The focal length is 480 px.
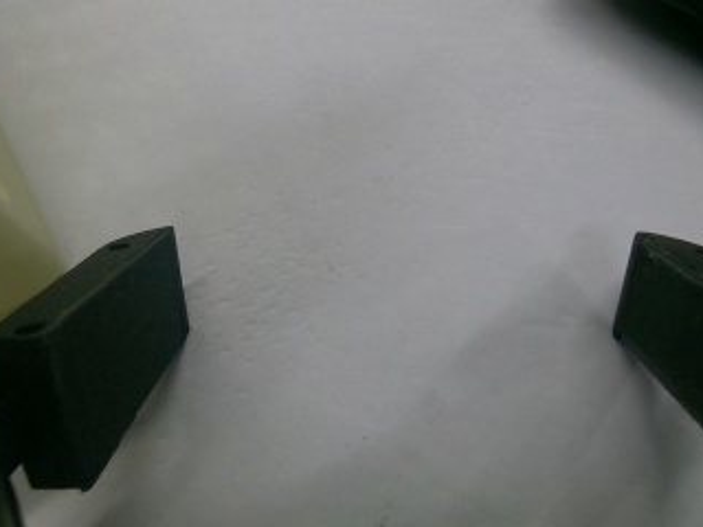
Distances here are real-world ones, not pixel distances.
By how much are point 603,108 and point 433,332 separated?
0.264 feet

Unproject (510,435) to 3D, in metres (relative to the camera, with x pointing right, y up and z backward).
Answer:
(0.031, -0.033, -0.090)

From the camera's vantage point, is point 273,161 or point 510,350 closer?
point 510,350

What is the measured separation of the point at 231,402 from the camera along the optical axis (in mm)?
93

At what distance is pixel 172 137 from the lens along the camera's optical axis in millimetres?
121

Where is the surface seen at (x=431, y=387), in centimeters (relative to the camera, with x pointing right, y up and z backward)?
(1.6, -2.5, -9.4)

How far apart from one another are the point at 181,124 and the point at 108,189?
0.080 feet

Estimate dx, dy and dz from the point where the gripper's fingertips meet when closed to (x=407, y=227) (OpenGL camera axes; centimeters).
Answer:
(0.4, 0.4, -0.2)

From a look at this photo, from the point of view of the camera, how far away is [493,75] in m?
0.130

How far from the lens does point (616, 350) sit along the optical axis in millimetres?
97

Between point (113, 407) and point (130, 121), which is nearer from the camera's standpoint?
point (113, 407)

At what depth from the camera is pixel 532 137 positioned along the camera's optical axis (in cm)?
12.1

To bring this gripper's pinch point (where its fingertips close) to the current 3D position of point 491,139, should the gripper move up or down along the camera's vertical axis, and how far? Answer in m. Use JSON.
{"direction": "up", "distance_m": 0.027}

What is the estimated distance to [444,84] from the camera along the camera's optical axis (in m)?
0.129

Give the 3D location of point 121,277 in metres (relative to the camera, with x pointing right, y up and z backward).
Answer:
(-0.035, -0.002, -0.074)

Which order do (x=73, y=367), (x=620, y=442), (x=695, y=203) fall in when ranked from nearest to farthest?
(x=73, y=367) → (x=620, y=442) → (x=695, y=203)

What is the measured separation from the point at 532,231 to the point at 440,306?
3.0 cm

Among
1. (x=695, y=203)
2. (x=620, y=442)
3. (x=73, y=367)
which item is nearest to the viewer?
(x=73, y=367)

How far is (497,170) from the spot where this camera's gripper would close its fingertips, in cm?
3.4

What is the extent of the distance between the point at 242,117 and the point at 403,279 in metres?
0.060

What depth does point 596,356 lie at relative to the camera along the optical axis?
96mm

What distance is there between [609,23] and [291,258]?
12.1cm

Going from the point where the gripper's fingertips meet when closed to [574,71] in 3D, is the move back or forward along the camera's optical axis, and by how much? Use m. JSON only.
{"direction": "forward", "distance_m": 0.024}

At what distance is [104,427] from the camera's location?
0.225 ft

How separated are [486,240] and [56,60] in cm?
12.4

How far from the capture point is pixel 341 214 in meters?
0.111

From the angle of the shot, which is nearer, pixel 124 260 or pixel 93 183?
pixel 124 260
